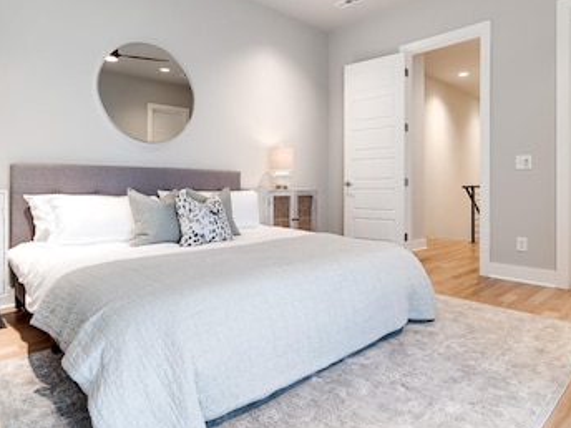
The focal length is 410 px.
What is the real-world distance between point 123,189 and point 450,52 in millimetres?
4434

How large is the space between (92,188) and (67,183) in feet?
0.58

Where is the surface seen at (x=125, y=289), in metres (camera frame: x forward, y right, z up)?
(1.63, -0.62, -0.28)

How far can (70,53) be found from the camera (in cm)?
312

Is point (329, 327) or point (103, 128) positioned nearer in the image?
point (329, 327)

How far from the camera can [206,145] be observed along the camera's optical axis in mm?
4003

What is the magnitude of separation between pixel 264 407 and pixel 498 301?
7.10ft

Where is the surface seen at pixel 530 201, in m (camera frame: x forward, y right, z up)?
(3.58, 2.14, 0.13)

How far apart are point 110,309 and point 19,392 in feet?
2.62

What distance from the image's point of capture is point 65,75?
3.12 meters

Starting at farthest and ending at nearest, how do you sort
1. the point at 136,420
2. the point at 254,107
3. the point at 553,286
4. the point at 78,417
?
1. the point at 254,107
2. the point at 553,286
3. the point at 78,417
4. the point at 136,420

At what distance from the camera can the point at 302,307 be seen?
6.17ft

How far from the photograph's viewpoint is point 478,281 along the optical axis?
3.73 metres

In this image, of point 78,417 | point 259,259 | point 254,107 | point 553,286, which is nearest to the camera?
point 78,417

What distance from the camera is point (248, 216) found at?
3.55 metres

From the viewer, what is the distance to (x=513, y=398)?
179cm

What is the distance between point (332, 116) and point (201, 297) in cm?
404

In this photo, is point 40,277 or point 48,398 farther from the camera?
point 40,277

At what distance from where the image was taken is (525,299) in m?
3.16

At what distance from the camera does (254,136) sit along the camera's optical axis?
4.40 metres

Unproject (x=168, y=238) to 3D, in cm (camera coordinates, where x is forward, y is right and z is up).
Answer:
(278, -78, -15)

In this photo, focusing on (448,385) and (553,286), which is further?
(553,286)

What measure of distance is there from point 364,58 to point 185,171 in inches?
103
